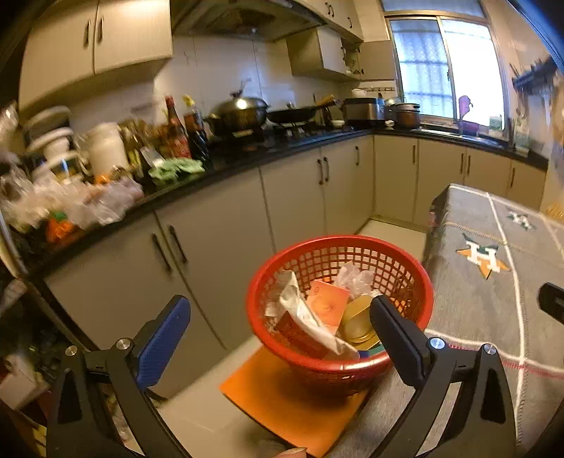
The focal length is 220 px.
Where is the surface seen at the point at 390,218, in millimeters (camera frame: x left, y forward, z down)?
(-916, 1634, -129)

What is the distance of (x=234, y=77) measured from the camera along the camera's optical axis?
1.054m

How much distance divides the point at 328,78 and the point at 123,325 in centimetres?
215.8

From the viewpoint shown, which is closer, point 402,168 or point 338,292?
point 338,292

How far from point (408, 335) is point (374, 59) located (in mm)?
2316

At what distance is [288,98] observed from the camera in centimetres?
141.7

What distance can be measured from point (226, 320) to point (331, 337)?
725mm

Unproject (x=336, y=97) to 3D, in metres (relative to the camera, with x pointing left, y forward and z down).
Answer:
(-0.576, 1.848, -1.399)

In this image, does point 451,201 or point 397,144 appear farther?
point 397,144

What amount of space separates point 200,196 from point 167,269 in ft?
0.786

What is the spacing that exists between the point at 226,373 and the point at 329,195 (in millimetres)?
1023

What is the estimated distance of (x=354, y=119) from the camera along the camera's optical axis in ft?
4.701

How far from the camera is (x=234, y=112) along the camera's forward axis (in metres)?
0.826

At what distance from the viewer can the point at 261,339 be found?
0.581 ft

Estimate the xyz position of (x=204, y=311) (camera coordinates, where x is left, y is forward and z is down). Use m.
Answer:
(0.271, 0.712, 0.278)

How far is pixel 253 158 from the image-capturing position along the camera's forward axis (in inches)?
27.48

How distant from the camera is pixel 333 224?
4.093 feet

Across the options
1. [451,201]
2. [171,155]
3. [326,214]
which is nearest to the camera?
[451,201]

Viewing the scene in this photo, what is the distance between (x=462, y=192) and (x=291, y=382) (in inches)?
22.52

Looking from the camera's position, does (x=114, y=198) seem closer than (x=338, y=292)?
No

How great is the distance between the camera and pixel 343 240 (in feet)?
0.997

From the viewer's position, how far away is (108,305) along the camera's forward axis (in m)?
0.441

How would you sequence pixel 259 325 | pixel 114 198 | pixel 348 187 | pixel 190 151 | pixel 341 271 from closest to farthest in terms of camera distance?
pixel 259 325, pixel 341 271, pixel 114 198, pixel 190 151, pixel 348 187
